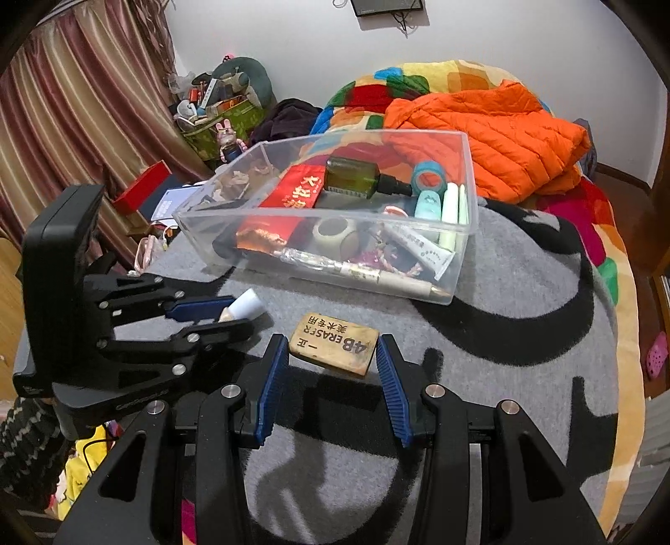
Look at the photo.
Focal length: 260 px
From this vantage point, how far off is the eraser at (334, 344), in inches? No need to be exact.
5 in
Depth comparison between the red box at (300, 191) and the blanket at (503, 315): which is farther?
the red box
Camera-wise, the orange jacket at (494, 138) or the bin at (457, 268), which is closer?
the bin
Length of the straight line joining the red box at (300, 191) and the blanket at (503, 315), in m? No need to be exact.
0.22 m
